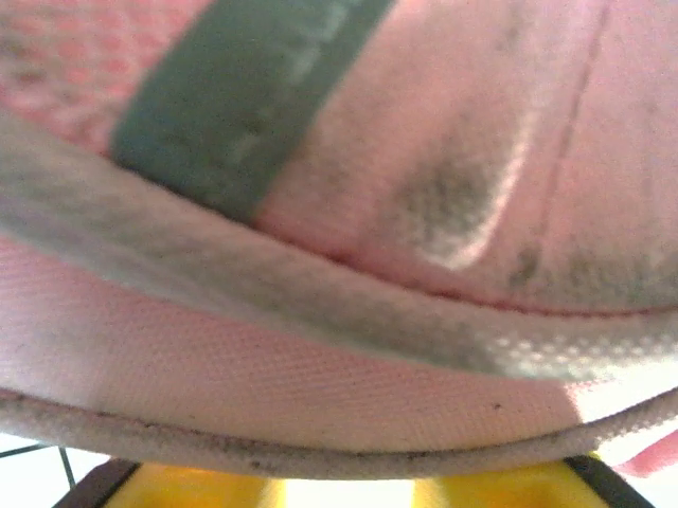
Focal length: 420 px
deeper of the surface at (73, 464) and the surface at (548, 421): The surface at (73, 464).
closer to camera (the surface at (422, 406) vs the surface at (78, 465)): The surface at (422, 406).
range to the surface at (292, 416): 6 cm.
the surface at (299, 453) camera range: 6 cm.
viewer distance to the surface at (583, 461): 6 cm.
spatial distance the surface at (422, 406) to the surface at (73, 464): 23 cm.
